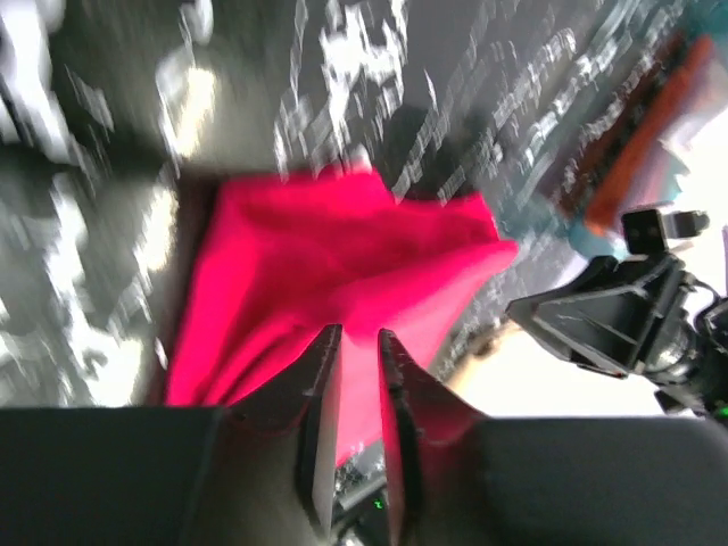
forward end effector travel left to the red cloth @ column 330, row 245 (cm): 6.2
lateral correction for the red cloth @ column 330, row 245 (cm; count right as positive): -1.5
